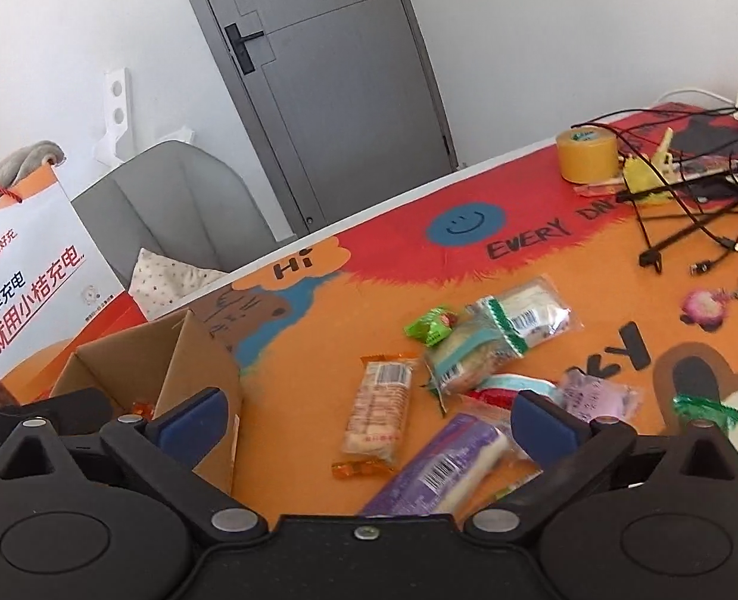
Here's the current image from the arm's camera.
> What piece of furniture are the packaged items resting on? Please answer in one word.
Table
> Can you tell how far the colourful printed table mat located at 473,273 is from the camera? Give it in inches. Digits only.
16.9
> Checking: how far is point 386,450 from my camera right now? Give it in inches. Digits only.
11.1
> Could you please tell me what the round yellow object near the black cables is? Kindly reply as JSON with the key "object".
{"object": "roll of tape"}
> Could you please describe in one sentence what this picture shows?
A black gripper with blue-tipped fingers is held over a brightly painted or printed table scattered with packaged snacks, with an open cardboard box on the left and a grey chair and a grey door in the background.
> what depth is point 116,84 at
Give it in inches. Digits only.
57.3
